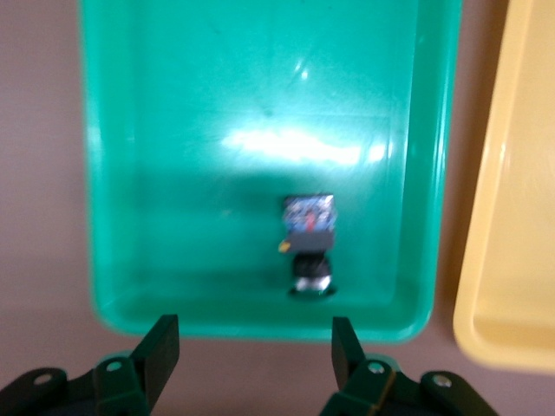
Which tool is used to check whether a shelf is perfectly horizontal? A spirit level
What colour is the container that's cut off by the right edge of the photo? Yellow-orange
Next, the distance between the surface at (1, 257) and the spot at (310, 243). Measured in 3D, the distance from the surface at (1, 257) to the spot at (310, 243) is 247 millimetres.
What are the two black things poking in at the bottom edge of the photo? Gripper fingers
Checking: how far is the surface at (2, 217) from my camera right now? Seen from the camera, the surface at (2, 217) lies at a depth of 263 millimetres.
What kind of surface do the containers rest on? A plain pinkish-brown surface
